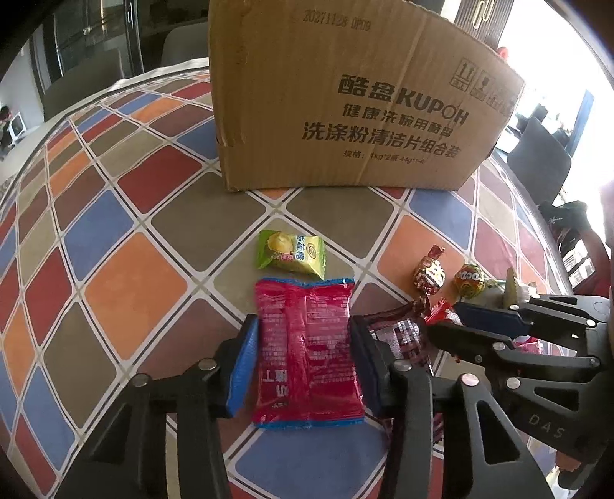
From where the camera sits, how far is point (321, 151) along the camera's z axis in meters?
0.143

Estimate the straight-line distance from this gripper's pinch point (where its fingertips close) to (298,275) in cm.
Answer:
2.8

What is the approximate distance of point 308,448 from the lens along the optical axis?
0.097 meters

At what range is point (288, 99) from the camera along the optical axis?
0.104 m

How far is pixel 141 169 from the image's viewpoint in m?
0.173

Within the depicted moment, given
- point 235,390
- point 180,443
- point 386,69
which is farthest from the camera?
point 386,69

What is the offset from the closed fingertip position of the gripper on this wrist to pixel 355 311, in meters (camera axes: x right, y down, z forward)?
(0.031, -0.005, 0.006)

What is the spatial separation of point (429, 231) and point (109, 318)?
9.72 inches

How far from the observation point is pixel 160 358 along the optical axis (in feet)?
0.354

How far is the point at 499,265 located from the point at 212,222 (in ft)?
0.850

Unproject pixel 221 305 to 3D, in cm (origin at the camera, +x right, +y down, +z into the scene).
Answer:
(-4.7, 2.5, 12.8)

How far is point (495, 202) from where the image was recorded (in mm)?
223

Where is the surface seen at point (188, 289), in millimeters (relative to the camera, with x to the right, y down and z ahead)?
(-69, 17, 130)

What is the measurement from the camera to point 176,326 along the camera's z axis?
119 millimetres

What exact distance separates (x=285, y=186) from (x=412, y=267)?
11.1 centimetres

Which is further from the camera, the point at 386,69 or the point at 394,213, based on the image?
the point at 394,213

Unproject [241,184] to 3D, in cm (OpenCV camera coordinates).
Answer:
(-4.4, -5.5, 15.8)

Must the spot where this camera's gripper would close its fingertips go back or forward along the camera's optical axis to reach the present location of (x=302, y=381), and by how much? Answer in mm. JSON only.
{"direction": "back", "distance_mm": 28}

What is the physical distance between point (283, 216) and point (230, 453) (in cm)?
15.4

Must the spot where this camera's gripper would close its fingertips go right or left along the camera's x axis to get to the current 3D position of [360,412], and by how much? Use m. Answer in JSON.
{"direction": "right", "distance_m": 0.029}

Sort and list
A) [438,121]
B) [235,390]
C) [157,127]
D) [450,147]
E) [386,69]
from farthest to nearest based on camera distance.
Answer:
[157,127]
[450,147]
[438,121]
[386,69]
[235,390]

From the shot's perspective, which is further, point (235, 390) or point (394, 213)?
point (394, 213)

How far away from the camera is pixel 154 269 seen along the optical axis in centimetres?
13.2

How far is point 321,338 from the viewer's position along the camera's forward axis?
10.9 cm

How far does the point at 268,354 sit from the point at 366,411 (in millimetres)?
64

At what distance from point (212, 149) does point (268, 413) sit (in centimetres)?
21.3

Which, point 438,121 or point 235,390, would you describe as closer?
point 235,390
